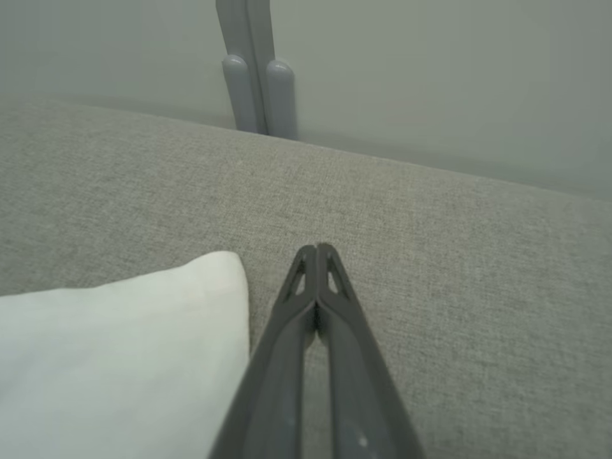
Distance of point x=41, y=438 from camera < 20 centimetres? Yep
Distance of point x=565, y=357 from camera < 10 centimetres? Nope
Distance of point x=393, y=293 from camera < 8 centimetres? Nope
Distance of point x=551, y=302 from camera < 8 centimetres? Nope
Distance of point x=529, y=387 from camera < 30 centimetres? Yep
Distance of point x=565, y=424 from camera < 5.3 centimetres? Nope
